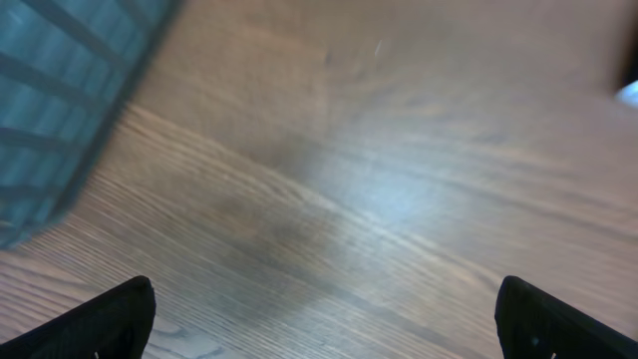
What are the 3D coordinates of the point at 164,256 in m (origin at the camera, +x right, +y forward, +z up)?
(-0.140, 0.290, -0.068)

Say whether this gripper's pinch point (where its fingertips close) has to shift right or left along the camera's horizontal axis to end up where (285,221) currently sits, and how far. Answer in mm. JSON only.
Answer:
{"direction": "left", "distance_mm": 31}

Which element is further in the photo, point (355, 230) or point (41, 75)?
point (355, 230)

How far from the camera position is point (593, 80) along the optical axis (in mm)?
319

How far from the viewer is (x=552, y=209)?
30.8 cm

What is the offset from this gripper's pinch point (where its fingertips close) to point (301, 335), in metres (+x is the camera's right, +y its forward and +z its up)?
(-0.016, 0.195, -0.105)

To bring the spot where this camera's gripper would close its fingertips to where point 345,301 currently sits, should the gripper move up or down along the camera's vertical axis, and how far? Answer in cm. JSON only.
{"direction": "down", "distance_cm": 7.6}

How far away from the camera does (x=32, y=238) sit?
0.286 metres

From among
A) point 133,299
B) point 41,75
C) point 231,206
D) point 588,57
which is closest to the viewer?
point 133,299

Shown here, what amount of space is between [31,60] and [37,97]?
0.91 inches

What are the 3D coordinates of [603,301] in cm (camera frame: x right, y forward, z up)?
(26.8, 30.3, -11.4)

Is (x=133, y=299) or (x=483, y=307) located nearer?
(x=133, y=299)

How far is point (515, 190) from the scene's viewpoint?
30.7 centimetres

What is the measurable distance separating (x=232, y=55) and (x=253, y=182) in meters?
0.123

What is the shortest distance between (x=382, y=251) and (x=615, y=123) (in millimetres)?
265

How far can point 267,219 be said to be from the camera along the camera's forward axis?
29.6cm

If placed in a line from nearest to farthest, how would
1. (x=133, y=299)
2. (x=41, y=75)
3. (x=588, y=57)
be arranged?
(x=133, y=299) → (x=41, y=75) → (x=588, y=57)

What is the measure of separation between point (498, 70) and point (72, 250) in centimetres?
43.3

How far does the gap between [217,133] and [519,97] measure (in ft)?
0.961

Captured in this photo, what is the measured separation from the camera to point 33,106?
0.186 m

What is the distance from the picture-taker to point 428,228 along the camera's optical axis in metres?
0.301

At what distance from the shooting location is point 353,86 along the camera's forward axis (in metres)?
0.307

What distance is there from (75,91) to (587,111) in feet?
1.439

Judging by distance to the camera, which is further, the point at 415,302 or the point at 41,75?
the point at 415,302

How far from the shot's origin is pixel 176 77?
0.301 meters

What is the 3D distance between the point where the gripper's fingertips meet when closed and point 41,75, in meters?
0.203

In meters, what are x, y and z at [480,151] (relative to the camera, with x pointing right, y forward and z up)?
(0.154, 0.309, 0.029)
